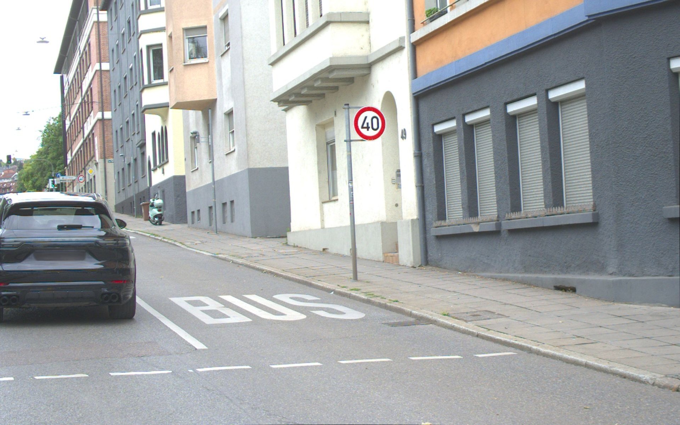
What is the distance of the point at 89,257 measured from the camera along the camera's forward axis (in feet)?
47.5

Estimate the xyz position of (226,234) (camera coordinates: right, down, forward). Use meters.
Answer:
(-3.69, 0.87, 40.42)

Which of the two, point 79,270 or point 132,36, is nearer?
point 79,270

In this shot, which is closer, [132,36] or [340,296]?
[340,296]

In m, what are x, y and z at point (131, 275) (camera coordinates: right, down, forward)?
(-2.49, 0.80, 14.64)

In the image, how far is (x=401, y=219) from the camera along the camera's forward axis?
24.2 metres

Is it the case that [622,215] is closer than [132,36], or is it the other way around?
[622,215]

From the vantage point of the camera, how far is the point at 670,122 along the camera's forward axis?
47.7 ft

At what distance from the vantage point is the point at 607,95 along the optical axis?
616 inches

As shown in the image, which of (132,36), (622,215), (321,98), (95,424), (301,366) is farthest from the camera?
(132,36)

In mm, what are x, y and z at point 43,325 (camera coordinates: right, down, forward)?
(-3783, 1492, 15581)

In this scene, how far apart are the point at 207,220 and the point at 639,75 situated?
3433 cm

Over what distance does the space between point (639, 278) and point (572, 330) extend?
2.02m

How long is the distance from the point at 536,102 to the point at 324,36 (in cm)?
864

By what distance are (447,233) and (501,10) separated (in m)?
4.37

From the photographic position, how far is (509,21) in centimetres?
1860

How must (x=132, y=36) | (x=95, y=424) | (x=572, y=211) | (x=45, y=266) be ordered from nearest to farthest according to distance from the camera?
(x=95, y=424) → (x=45, y=266) → (x=572, y=211) → (x=132, y=36)

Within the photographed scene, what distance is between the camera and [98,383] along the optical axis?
10.4 m

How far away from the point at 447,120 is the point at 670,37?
7275mm

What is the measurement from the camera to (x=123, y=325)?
606 inches

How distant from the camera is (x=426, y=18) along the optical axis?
22.3m

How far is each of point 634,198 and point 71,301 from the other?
6970 mm

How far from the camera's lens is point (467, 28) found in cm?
2034
